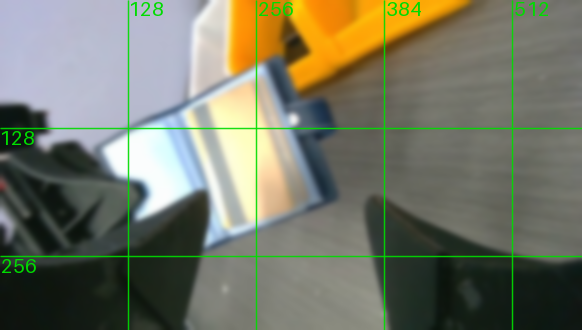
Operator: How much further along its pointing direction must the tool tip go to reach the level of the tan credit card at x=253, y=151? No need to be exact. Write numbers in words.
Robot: Four centimetres.
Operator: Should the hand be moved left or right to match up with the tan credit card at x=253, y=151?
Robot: Left.
